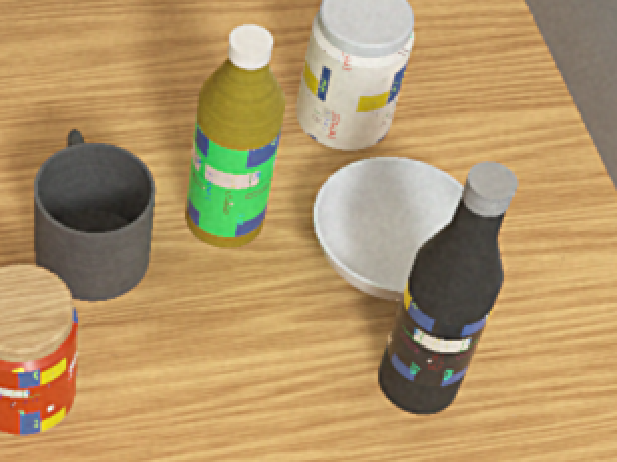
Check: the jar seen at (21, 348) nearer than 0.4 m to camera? Nope.
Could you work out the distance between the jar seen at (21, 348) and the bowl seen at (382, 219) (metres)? Around 0.356 m.
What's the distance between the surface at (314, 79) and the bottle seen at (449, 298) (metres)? Around 0.280 m.
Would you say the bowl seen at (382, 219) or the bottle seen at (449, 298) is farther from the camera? The bowl.
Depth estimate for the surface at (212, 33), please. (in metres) Around 1.302 m.
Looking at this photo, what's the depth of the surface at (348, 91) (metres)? Around 1.177 m.
